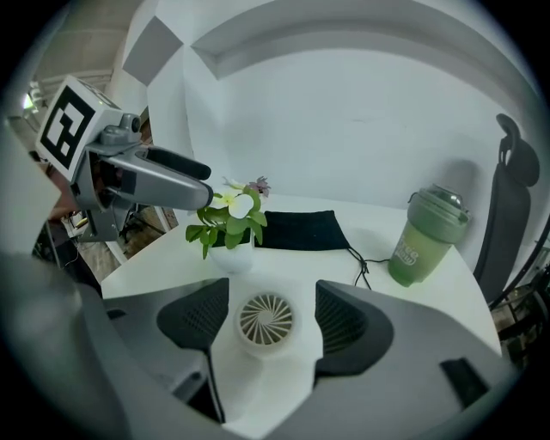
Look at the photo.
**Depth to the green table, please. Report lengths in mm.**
Not in view.

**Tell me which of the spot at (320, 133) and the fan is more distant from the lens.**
The spot at (320, 133).

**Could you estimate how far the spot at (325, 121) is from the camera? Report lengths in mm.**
About 381mm.

